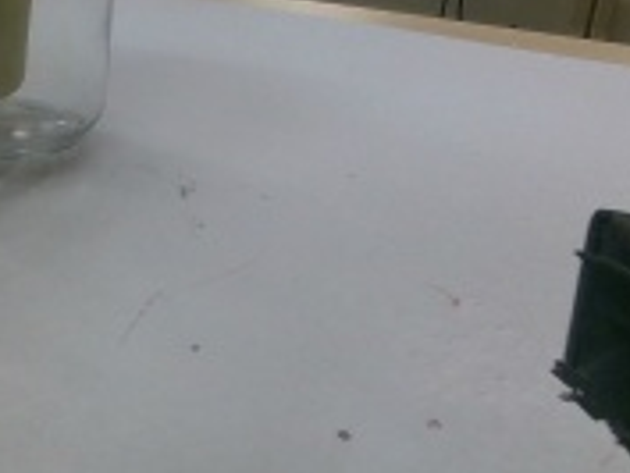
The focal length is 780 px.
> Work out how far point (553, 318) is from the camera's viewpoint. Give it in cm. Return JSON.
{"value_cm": 23.4}
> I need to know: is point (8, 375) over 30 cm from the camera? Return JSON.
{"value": false}
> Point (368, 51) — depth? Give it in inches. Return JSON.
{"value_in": 16.5}
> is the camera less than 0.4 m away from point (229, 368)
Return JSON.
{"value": true}
